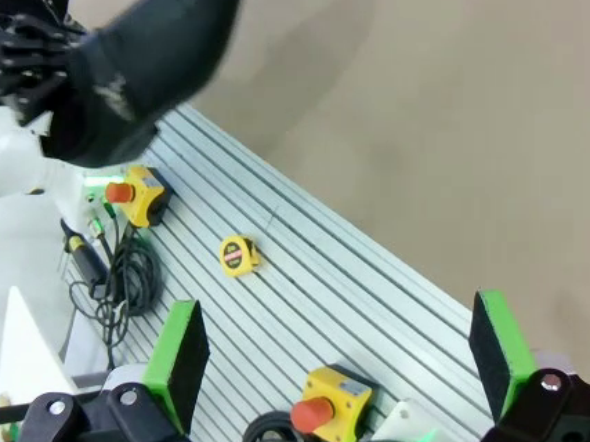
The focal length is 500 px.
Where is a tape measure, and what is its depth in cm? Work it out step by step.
Position in the image: (241, 257)
Opposite edges: (239, 235), (239, 275)
Size in the image = 275 - 235 = 40 px
True size ≈ 5.8 cm
Distance from the camera = focal length · true size / size in the image = 500 · 5.8 / 40 = 72.5 cm
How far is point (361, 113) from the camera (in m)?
0.47
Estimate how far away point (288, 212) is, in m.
0.69
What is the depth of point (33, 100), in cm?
36.1
